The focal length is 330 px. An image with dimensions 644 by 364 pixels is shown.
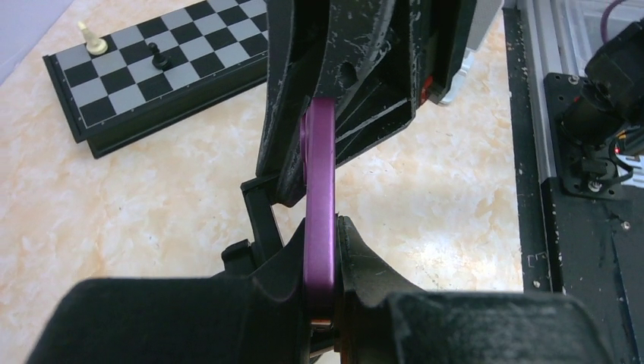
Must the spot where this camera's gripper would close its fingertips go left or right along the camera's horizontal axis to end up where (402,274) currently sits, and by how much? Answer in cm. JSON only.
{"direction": "right", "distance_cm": 8.1}

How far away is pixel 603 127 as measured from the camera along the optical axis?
0.38m

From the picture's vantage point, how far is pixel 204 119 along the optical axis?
436mm

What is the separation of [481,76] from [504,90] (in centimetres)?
3.8

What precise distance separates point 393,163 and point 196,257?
25.5 centimetres

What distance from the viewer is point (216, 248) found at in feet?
1.18

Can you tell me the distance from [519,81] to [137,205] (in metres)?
0.56

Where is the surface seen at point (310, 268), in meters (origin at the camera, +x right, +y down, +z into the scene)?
(-0.004, 0.021, 0.080)

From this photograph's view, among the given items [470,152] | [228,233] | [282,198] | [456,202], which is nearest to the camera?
[282,198]

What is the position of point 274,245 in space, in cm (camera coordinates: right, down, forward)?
(-2.3, 2.8, 14.5)

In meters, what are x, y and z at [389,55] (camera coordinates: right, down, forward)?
(0.023, -0.048, 0.124)

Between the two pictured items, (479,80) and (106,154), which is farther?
(479,80)

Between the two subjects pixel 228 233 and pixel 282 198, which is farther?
pixel 228 233

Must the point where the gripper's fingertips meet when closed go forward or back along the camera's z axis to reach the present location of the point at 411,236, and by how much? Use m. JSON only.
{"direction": "forward", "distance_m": 0.223}

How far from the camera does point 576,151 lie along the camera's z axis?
1.364ft

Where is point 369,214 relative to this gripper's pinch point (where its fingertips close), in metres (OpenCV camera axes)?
(0.049, 0.018, 0.233)

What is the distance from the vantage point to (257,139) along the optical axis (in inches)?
16.70

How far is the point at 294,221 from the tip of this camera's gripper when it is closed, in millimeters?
231

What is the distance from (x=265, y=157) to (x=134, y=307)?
0.431 feet

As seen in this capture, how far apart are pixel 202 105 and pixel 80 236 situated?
0.21 meters

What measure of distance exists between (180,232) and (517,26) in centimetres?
61.2

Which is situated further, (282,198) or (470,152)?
(470,152)

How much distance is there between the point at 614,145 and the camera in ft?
1.32

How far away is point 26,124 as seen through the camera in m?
0.42

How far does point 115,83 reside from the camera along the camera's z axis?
1.347ft

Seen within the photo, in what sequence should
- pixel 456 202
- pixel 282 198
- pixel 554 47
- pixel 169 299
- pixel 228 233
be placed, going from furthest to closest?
pixel 554 47 > pixel 456 202 > pixel 228 233 > pixel 282 198 > pixel 169 299

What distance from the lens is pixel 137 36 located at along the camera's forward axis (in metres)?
0.45
